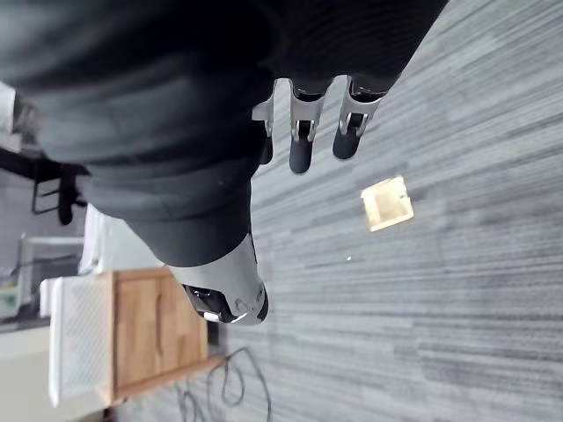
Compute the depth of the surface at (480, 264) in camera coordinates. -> 542 millimetres
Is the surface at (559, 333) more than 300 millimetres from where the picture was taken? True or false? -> true
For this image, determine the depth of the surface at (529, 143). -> 491 millimetres
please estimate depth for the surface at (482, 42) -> 548 millimetres
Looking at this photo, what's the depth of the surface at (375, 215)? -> 709 millimetres
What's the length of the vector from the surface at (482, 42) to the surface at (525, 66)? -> 103 millimetres
